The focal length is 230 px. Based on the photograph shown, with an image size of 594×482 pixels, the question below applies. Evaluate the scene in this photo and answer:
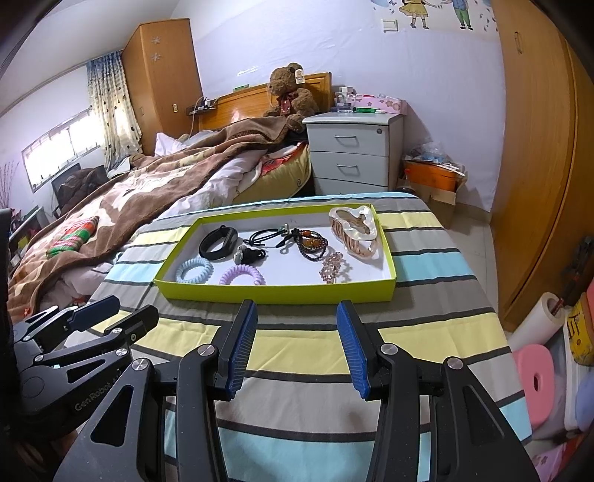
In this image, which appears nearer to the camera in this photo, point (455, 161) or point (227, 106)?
point (455, 161)

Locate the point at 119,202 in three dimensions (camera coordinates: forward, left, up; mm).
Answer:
(809, 810, 216)

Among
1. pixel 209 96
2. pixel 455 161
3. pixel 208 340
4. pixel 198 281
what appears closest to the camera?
pixel 208 340

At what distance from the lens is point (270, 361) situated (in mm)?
184

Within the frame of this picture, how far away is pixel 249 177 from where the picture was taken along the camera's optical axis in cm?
88.0

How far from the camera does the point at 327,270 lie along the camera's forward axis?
25.8 cm

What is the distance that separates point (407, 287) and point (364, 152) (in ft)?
2.698

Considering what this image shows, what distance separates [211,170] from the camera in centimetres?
78.4

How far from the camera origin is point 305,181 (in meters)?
1.085

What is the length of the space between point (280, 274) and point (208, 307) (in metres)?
0.093

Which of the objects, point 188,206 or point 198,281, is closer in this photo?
point 198,281

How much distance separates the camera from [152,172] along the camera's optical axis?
1.258 m

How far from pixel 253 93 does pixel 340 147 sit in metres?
1.031

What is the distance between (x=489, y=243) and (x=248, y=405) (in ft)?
4.381

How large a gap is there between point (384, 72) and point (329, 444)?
1.489m

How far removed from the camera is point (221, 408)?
150 mm

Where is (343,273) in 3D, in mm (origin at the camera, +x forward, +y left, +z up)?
(254, -55, -27)

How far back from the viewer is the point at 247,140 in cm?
98.8

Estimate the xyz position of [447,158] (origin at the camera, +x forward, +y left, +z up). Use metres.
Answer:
(1.000, -0.857, 0.511)

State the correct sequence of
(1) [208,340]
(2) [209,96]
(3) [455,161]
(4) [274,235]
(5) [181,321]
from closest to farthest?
1. (1) [208,340]
2. (5) [181,321]
3. (4) [274,235]
4. (3) [455,161]
5. (2) [209,96]

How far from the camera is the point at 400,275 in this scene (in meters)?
0.240

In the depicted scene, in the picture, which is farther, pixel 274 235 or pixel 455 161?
pixel 455 161

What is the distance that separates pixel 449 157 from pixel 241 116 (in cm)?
155.8
